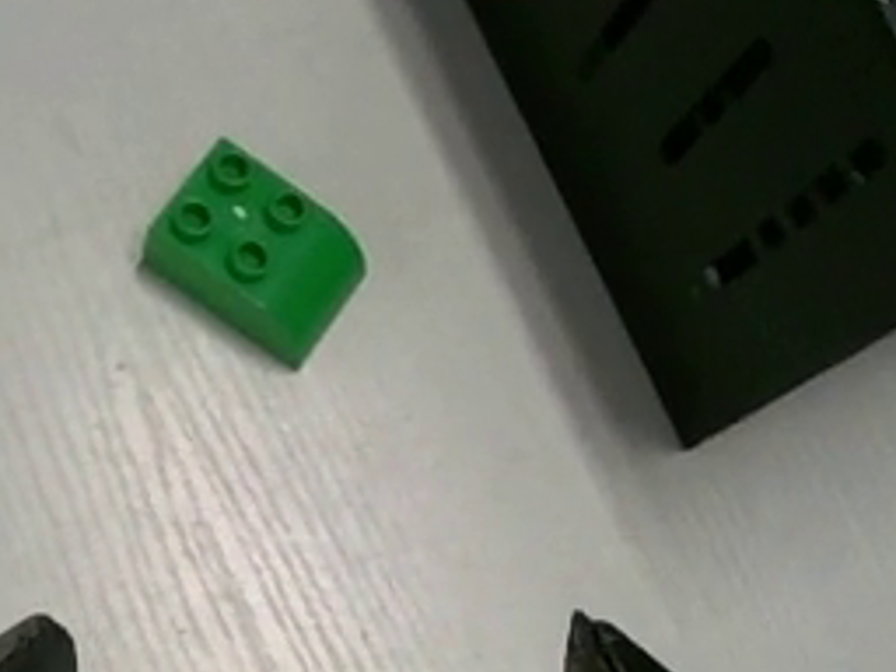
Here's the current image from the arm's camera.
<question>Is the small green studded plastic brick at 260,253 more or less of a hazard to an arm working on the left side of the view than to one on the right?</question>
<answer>more</answer>
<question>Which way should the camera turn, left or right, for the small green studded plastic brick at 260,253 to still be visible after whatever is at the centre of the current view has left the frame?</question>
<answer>left</answer>
